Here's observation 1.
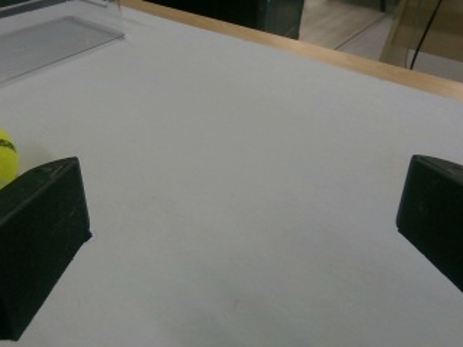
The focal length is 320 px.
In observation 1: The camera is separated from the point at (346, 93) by 0.35 metres.
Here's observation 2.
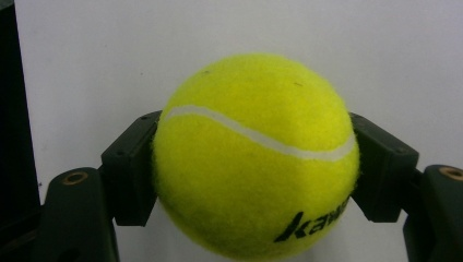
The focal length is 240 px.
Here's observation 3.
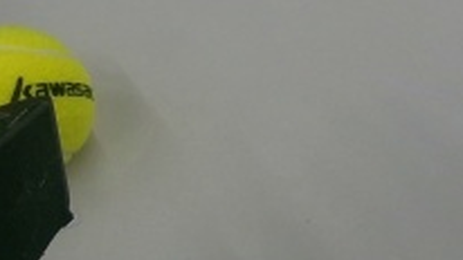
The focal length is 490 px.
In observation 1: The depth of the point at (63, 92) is 0.35 metres.
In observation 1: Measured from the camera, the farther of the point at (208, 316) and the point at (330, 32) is the point at (330, 32).
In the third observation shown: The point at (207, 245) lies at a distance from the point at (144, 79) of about 0.11 metres.
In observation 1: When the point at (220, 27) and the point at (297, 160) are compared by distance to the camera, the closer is the point at (297, 160).
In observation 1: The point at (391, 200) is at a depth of 0.24 metres.
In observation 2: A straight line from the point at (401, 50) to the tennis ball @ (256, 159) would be 0.12 metres long.
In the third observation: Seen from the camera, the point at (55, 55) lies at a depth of 0.21 metres.
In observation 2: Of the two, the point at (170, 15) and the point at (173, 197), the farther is the point at (170, 15).
